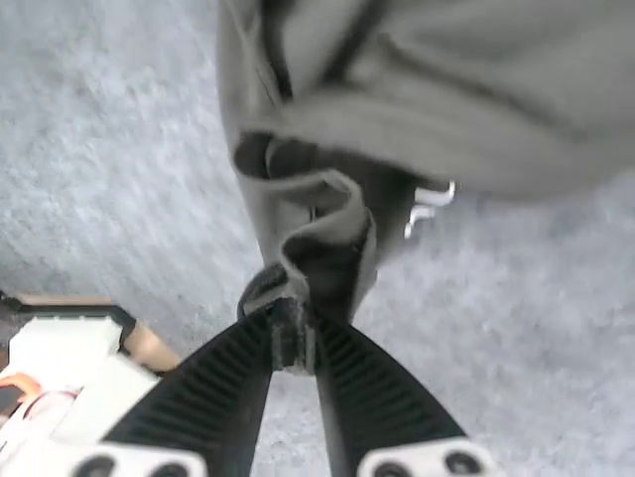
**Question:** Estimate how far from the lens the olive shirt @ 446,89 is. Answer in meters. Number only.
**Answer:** 0.15

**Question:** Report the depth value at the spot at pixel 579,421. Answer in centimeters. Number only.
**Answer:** 23

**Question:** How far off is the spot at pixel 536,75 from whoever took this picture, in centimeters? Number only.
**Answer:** 14

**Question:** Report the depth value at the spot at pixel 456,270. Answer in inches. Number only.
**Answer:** 8

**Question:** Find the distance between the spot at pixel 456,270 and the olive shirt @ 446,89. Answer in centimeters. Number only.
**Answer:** 8

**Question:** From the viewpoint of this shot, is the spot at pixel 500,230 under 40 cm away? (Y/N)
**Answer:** Y.

